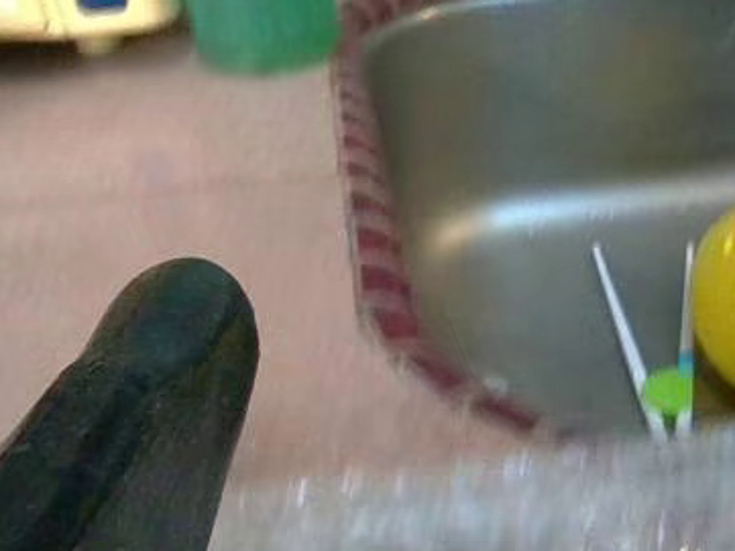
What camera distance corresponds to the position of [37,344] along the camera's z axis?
215 millimetres

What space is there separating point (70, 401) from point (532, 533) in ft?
0.271

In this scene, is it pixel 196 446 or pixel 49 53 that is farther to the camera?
pixel 49 53

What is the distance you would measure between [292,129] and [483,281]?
0.187 metres

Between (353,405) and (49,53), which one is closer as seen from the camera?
(353,405)

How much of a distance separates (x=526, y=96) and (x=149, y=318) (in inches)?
15.31

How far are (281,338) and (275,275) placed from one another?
2.7cm

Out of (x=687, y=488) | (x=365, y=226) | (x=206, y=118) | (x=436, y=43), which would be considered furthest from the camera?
(x=436, y=43)

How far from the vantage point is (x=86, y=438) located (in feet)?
0.231

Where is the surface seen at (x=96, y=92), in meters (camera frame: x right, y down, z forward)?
(-0.105, -0.071, 0.332)

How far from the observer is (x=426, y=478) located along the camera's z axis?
0.143 metres

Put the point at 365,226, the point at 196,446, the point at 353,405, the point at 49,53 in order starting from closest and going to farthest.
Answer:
the point at 196,446
the point at 353,405
the point at 365,226
the point at 49,53

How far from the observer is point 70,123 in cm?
31.4

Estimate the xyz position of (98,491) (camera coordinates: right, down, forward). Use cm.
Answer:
(-2.1, 1.7, 6.6)

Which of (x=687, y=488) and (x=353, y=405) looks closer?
(x=687, y=488)

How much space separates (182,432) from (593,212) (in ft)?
1.414

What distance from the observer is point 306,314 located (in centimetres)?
21.4

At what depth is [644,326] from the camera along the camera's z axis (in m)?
0.411

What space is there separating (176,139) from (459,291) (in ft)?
0.629

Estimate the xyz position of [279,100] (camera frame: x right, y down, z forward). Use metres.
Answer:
(-0.033, -0.066, 0.317)

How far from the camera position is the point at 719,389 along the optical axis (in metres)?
0.367

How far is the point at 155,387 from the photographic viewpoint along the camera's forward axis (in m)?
0.077

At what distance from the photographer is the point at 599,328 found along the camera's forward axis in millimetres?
417
